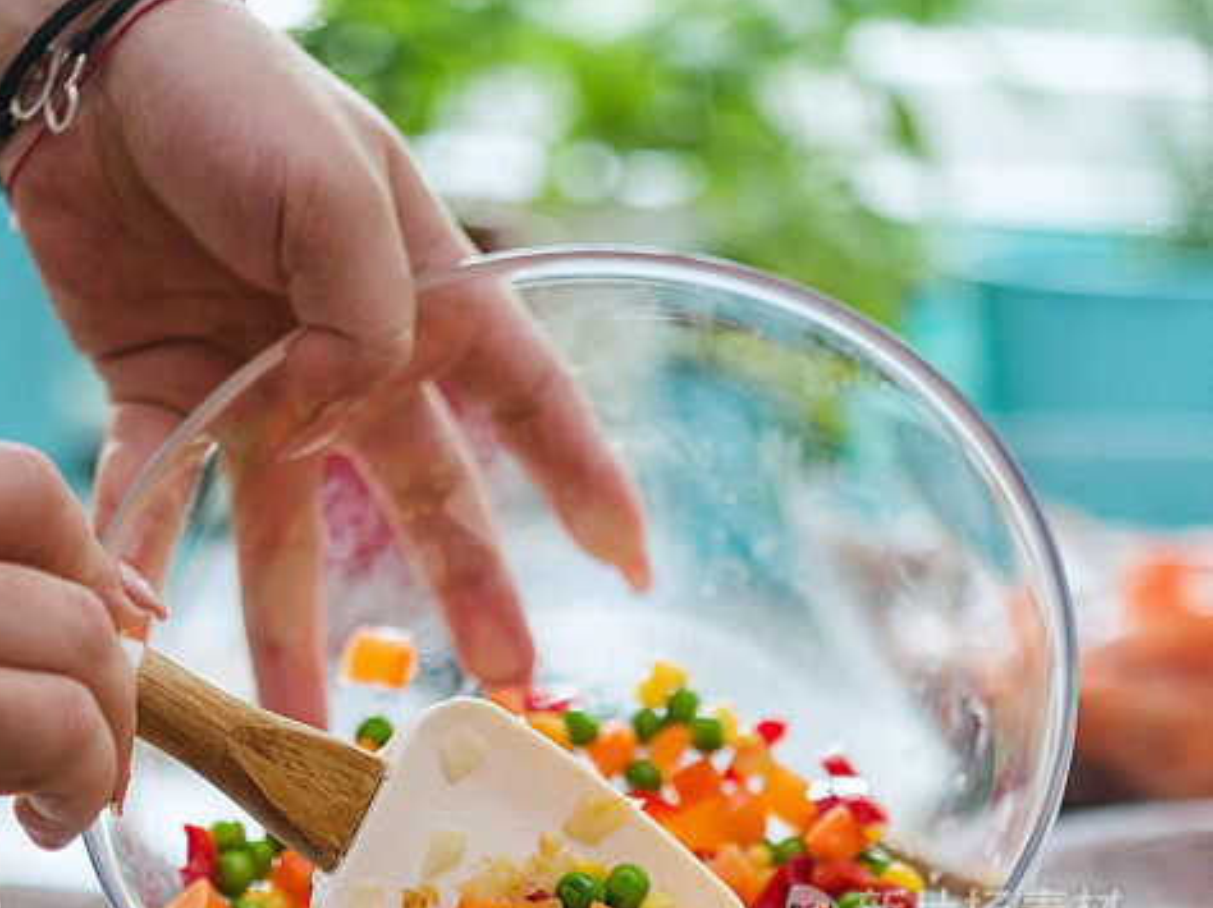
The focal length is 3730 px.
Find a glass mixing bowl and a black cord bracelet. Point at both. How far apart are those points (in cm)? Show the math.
Glass mixing bowl: at (751, 597), depth ≈ 82.1 cm
Black cord bracelet: at (78, 44), depth ≈ 79.0 cm
Gap in the image plane ≈ 18.4 cm
Depth gap = 82.1 - 79.0 = 3.1 cm
Distance = sqrt(gap in the image plane^2 + depth gap^2) = sqrt(18.4^2 + 3.1^2) = 18.7 cm
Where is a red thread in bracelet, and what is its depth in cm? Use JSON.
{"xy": [95, 65], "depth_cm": 79.1}
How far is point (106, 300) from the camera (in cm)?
84.8
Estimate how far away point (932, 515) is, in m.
0.79
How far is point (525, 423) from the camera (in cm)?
80.5
